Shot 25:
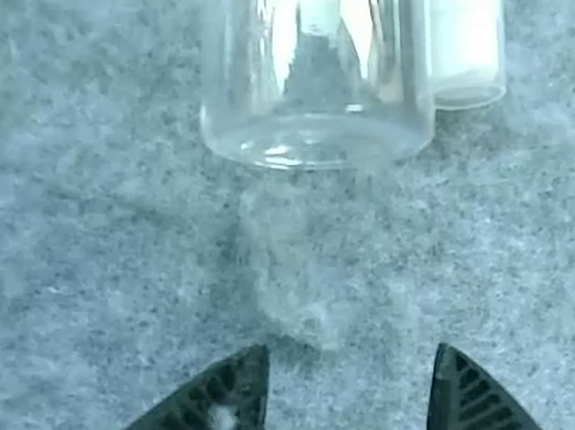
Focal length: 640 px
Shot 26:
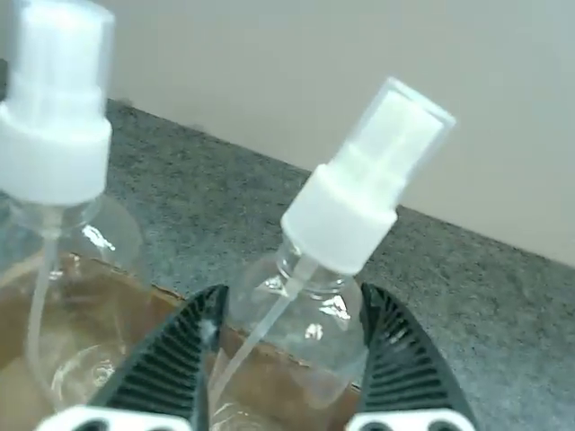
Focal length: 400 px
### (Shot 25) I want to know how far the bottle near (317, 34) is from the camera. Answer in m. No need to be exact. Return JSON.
{"estimate_m": 0.11}

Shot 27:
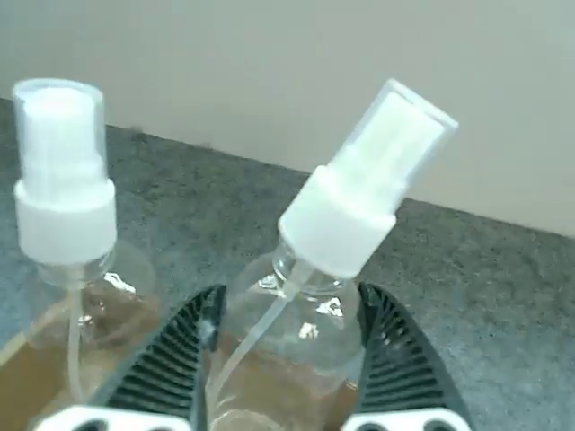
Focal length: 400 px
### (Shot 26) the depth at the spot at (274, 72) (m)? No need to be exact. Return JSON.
{"estimate_m": 0.28}

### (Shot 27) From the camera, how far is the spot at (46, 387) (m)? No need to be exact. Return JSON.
{"estimate_m": 0.17}

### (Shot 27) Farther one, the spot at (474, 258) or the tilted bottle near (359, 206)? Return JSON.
{"estimate": "spot at (474, 258)"}

